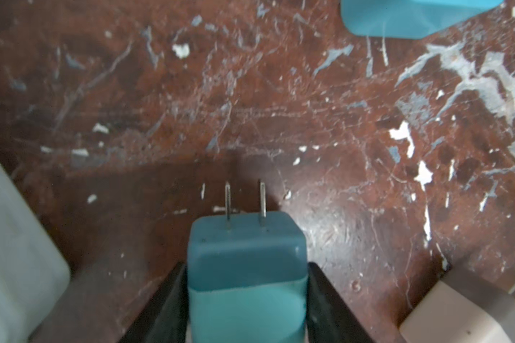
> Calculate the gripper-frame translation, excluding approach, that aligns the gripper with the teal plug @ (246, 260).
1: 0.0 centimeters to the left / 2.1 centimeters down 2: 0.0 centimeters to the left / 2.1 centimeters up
2
